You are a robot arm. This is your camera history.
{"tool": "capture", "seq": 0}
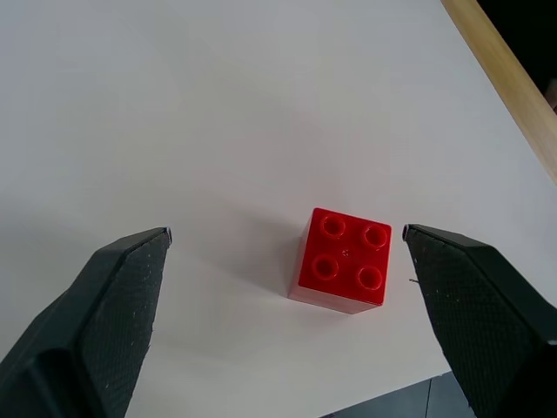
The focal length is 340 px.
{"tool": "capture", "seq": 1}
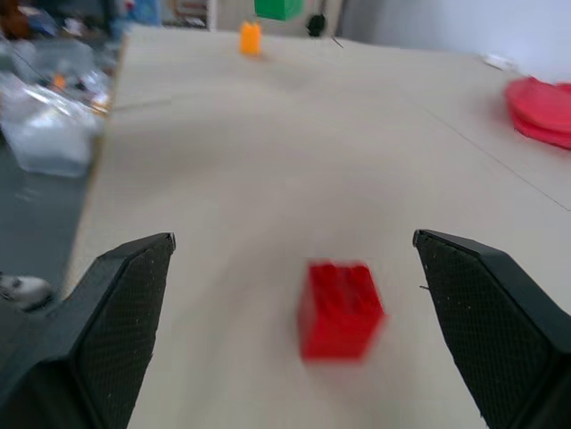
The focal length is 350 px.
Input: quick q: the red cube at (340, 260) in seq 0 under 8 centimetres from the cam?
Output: No.
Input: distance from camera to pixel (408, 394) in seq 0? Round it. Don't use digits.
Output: Fifteen centimetres.
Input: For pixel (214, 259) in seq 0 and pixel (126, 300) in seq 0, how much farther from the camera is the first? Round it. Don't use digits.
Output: Eight centimetres.
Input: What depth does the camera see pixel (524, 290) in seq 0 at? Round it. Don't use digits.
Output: Six centimetres.
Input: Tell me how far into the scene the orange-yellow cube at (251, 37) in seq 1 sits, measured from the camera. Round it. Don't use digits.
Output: Fifty-seven centimetres.
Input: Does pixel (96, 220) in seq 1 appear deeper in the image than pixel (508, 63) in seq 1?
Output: No.
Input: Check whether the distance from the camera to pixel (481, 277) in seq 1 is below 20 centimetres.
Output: Yes.
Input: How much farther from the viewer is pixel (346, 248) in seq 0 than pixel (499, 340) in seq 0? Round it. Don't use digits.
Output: Six centimetres.
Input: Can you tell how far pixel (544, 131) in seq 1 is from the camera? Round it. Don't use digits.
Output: Forty-three centimetres.
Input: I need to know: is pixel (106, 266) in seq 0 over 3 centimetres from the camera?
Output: Yes.
